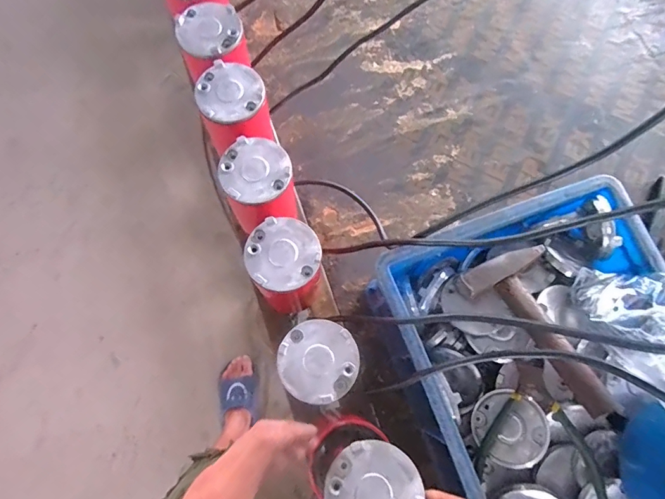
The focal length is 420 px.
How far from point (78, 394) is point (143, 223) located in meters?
0.585

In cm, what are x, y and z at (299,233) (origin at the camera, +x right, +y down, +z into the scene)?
(-3.3, -1.6, 42.4)

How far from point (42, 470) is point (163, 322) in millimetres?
561

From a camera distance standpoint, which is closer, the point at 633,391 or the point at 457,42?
the point at 633,391

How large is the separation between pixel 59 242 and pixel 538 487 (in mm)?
1548

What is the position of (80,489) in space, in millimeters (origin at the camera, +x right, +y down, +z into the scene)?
(-752, 716, 1259)

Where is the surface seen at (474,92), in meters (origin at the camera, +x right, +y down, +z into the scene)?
(0.228, -0.251, 0.677)

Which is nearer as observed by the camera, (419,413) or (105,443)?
(419,413)

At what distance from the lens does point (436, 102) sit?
67.0cm

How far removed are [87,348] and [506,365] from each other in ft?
4.427

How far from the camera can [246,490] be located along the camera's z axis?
0.944 ft

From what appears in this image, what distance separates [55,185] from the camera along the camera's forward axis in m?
1.482

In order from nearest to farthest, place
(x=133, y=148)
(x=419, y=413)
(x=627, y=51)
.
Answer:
(x=419, y=413) < (x=627, y=51) < (x=133, y=148)

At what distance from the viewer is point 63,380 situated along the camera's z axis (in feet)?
4.429

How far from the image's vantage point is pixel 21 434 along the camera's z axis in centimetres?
133.8

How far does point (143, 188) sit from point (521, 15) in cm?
124.5

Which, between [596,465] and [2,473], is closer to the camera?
[596,465]

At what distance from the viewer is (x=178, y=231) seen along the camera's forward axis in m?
1.471

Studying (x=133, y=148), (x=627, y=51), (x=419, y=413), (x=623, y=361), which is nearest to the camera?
(x=623, y=361)

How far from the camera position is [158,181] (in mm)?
1473

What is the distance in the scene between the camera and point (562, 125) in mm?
667

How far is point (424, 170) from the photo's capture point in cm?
63.7

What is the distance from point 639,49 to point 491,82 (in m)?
0.271
